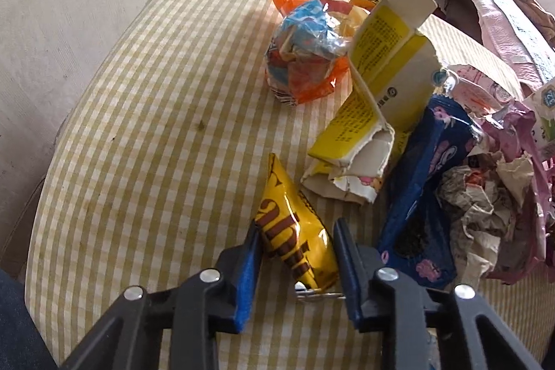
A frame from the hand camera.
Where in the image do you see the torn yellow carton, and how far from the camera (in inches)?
column 386, row 98, 5 inches

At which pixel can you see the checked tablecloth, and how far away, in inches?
column 154, row 132, 5 inches

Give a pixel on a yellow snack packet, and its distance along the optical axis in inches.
column 293, row 230, 4 inches

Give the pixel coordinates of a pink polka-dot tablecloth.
Not in this picture.

